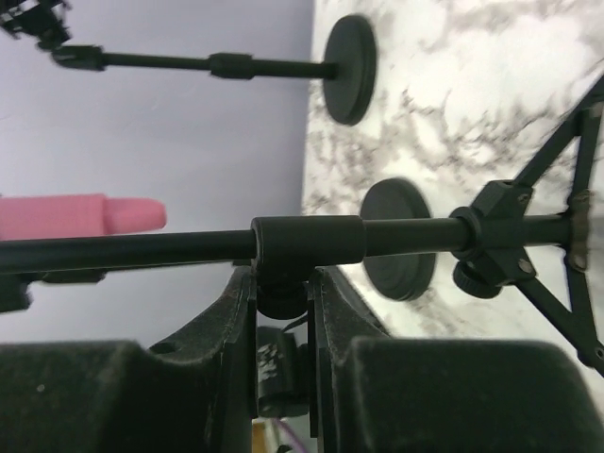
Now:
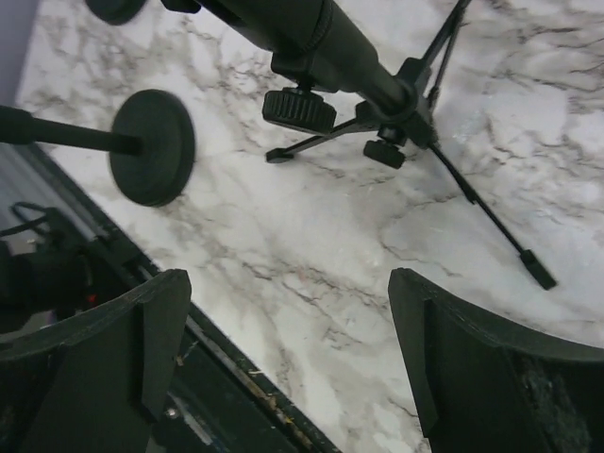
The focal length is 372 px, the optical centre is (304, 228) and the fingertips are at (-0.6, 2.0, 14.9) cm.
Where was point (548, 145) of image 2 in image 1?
out of view
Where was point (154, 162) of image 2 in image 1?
[393, 260]
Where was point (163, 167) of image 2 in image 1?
[402, 263]
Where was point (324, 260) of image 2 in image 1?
out of view
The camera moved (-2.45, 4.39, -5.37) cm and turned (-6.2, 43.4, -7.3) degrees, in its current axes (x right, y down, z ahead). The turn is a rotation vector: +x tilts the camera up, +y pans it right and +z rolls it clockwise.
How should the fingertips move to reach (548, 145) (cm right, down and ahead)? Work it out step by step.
Match in image 1: out of view, so can't triangulate
Depth by eye ≈ 20.2 cm
Right of the camera ≈ 13.5 cm
Down from the camera ≈ -4.6 cm
Offset = (right, down, depth) − fingertips = (13.5, -4.6, 20.2) − (-0.6, 2.0, 14.9) = (14.1, -6.6, 5.3) cm
Is that point where the fingertips would close? no
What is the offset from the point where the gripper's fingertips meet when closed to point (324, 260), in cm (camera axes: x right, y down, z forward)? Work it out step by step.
Match in image 1: out of view, so can't triangulate
Depth by eye ≈ 27.3 cm
Right of the camera = (x − centre x) × depth / focal length = (324 − 304) × 27.3 / 372 = 1.5 cm
Down from the camera = (y − centre y) × depth / focal length = (260 − 228) × 27.3 / 372 = 2.3 cm
Offset = (right, down, depth) − fingertips = (1.5, 2.3, 27.3) − (-0.6, 2.0, 14.9) = (2.1, 0.3, 12.4) cm
Is that point where the fingertips would close? no
